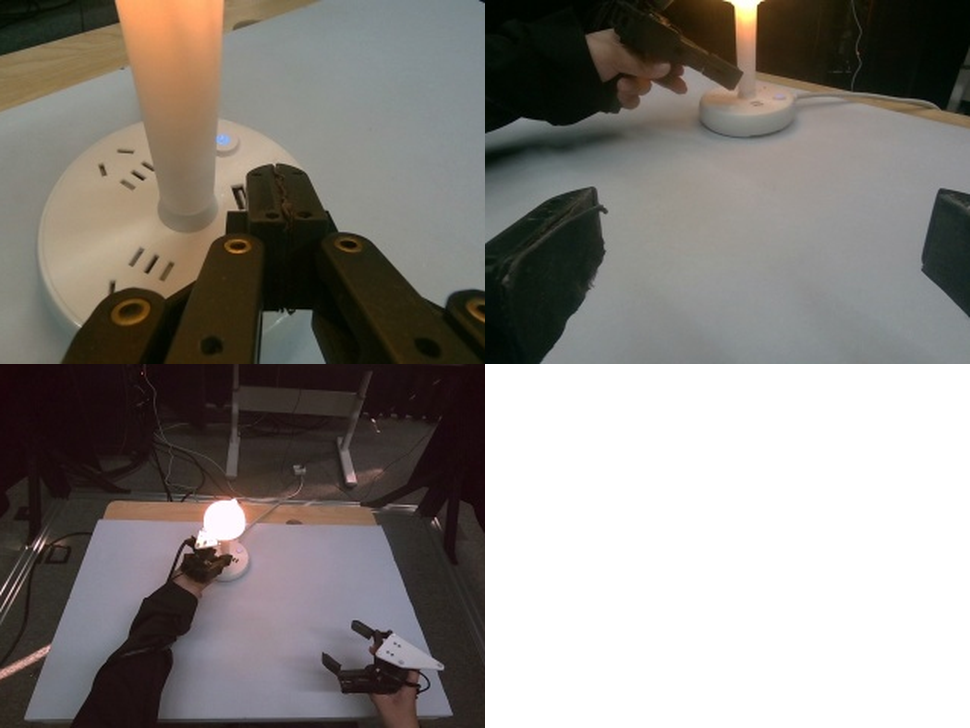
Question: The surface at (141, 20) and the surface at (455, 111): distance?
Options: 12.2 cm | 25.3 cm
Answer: 25.3 cm

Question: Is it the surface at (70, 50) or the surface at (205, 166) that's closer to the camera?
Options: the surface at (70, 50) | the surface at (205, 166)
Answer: the surface at (205, 166)

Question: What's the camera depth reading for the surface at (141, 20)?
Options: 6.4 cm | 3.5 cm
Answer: 6.4 cm

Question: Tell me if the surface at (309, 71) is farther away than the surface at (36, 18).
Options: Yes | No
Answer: No

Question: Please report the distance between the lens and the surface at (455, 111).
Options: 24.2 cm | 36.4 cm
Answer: 24.2 cm

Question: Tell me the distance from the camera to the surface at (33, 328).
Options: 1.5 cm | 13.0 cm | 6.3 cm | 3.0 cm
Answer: 13.0 cm

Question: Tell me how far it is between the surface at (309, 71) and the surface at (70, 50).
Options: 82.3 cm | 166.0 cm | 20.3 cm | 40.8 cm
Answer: 20.3 cm

